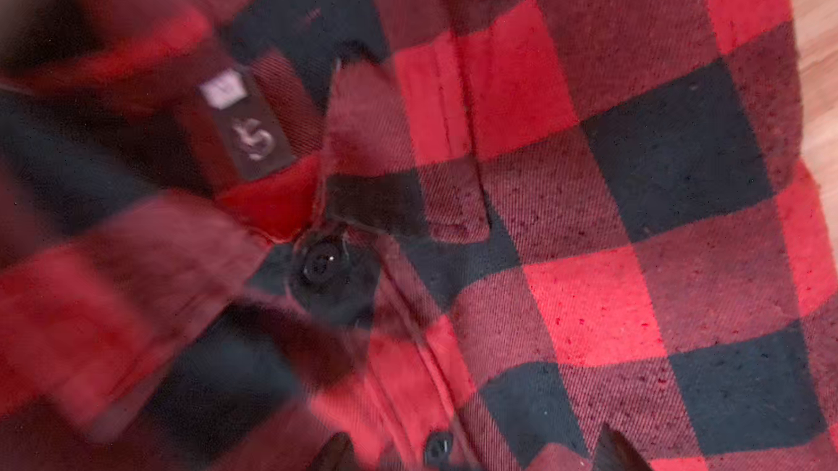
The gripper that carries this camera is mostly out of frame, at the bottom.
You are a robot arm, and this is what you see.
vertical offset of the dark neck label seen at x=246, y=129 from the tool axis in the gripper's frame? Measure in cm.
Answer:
It's 4.3 cm up.
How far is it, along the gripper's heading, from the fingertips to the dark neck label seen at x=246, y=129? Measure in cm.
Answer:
10.7 cm more.
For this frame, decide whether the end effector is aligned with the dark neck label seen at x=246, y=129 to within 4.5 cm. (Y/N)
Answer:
N
